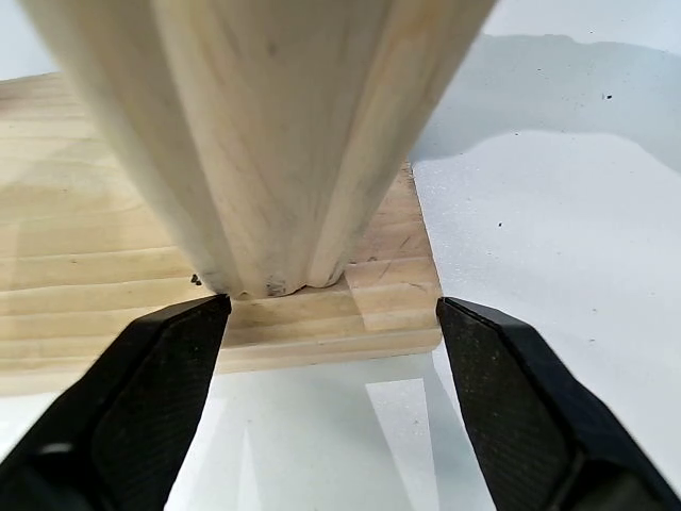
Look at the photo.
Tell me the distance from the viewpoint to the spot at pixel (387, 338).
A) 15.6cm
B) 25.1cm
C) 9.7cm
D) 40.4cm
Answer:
C
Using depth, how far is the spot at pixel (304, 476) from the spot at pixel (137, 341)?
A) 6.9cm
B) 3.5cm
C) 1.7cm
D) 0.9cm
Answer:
A
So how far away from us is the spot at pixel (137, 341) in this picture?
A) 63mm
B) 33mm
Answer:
A
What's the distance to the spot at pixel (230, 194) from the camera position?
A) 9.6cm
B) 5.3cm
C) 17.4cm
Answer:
B
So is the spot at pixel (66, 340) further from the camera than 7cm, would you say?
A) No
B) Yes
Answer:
B
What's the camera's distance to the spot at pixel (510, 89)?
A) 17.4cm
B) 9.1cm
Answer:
A
